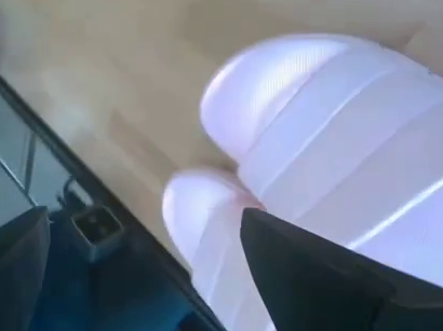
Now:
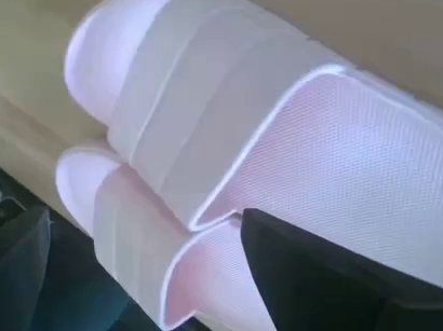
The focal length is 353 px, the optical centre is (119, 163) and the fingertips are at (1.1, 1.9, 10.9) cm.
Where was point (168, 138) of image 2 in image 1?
[311, 185]
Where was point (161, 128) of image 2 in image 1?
[306, 174]
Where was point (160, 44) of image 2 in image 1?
[322, 95]
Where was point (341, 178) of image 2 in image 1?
out of view
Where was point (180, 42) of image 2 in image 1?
[346, 95]
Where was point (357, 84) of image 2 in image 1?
out of view
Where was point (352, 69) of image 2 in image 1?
out of view
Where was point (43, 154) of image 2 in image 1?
[149, 173]
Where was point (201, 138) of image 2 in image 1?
[351, 191]
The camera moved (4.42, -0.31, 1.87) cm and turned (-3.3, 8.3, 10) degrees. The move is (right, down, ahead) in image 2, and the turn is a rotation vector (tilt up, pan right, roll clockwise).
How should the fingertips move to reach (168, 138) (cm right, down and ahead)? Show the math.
Match in image 1: (311, 185)
Lens distortion: small
Without the rotation = (311, 185) rotated by (3.3, -8.3, -10) degrees = (249, 137)
Disparity in x = 249 - 168 = 81 px
Pixels from centre = 249 - 119 = 130 px
Depth = (focal length * move right - pixels from centre * move ahead) / disparity = (353 * 4.42 - 130 * 1.87) / 81 = (1560.26 - 243.1) / 81 = 1317.16 / 81 = 16.3 cm
Right of the camera = (x - centre x) * depth / focal length = (168 - 119) * 16.3 / 353 = 2.3 cm
Down from the camera = (y - centre y) * depth / focal length = (138 - 163) * 16.3 / 353 = -1.2 cm
Offset = (right, down, depth) - fingertips = (2.3, -1.2, 16.3) - (1.1, 1.9, 10.9) = (1.2, -3.1, 5.4) cm
Between the fingers? no
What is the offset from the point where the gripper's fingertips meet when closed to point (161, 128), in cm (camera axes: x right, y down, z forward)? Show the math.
Match in image 1: (306, 174)
Lens distortion: small
Without the rotation = (306, 174) rotated by (3.3, -8.3, -10) degrees = (243, 127)
Disparity in x = 243 - 161 = 82 px
Pixels from centre = 243 - 119 = 124 px
Depth = (focal length * move right - pixels from centre * move ahead) / disparity = (353 * 4.42 - 124 * 1.87) / 82 = (1560.26 - 231.88) / 82 = 1328.38 / 82 = 16.2 cm
Right of the camera = (x - centre x) * depth / focal length = (161 - 119) * 16.2 / 353 = 1.9 cm
Down from the camera = (y - centre y) * depth / focal length = (128 - 163) * 16.2 / 353 = -1.6 cm
Offset = (right, down, depth) - fingertips = (1.9, -1.6, 16.2) - (1.1, 1.9, 10.9) = (0.8, -3.5, 5.3) cm
Between the fingers? no
